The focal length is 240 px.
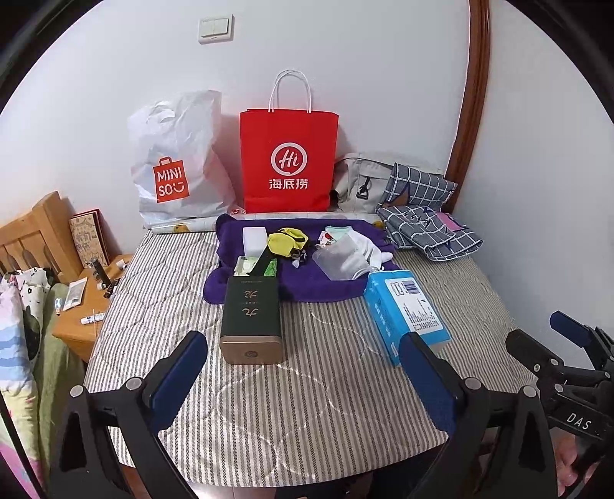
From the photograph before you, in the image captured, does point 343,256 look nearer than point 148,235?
Yes

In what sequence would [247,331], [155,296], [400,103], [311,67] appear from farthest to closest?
1. [400,103]
2. [311,67]
3. [155,296]
4. [247,331]

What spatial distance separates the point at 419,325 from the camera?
1.018 ft

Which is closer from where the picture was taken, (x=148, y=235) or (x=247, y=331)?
(x=247, y=331)

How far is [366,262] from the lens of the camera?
43.9 cm

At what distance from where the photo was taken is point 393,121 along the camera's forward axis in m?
0.582

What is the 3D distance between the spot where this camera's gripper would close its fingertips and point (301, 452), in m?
0.217

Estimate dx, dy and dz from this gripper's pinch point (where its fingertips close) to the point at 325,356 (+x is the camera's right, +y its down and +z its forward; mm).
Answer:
(33, 99, 203)

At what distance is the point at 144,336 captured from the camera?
1.046 ft

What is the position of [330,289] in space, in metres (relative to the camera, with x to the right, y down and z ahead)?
(0.045, 0.040, 0.398)

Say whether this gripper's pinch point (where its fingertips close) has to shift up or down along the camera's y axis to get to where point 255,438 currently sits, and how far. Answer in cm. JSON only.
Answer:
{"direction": "down", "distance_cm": 18.1}

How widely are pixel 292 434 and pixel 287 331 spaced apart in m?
0.163

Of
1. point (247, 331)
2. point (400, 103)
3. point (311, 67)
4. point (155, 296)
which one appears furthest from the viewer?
point (400, 103)

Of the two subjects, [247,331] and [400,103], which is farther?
[400,103]

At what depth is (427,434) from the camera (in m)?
0.237

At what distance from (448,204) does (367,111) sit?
464 mm

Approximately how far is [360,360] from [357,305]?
0.111 metres

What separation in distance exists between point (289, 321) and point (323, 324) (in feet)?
0.186

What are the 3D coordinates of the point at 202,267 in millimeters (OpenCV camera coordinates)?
(-207, 2, 454)

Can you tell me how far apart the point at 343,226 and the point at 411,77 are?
529 mm

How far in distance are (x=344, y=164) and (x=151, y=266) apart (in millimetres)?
538

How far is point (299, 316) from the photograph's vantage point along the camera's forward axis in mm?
386

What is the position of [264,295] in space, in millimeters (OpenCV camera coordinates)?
(-55, 41, 331)

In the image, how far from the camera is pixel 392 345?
1.058ft

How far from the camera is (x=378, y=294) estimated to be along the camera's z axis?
36.5cm

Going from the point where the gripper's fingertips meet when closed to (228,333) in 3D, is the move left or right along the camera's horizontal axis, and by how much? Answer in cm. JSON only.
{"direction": "left", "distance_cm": 9.4}

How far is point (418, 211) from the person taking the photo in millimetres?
580
